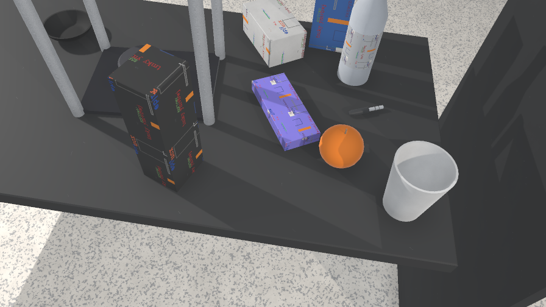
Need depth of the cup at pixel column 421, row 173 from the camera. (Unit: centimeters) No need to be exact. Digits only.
59
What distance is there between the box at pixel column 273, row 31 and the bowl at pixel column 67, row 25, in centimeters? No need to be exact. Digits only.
42
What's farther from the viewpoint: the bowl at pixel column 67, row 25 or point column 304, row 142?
bowl at pixel column 67, row 25
